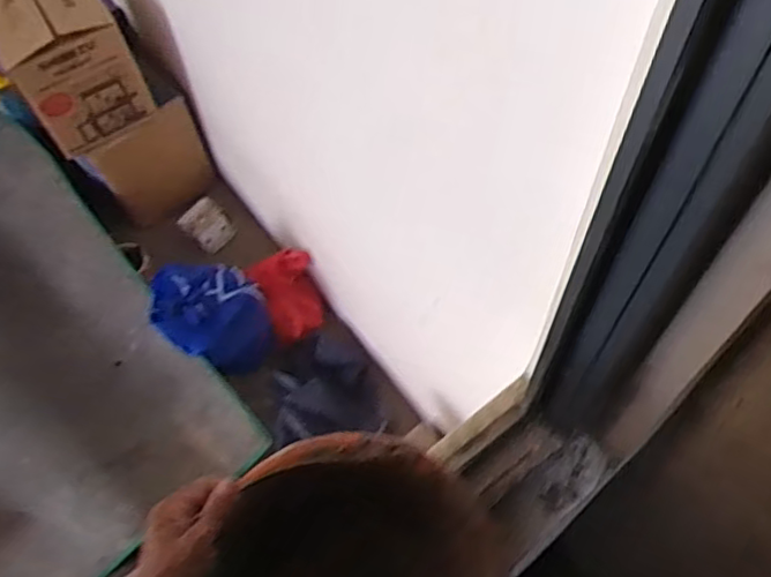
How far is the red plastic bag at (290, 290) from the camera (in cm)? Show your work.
Endpoints: (272, 254), (310, 333)
True size: about 20.7 cm
Size in the image = sqrt((310 - 272)^2 + (333 - 254)^2) = 88 px
Focal length: about 710 px
Depth = focal length * true size / size in the image = 710 * 20.7 / 88 = 167.0 cm
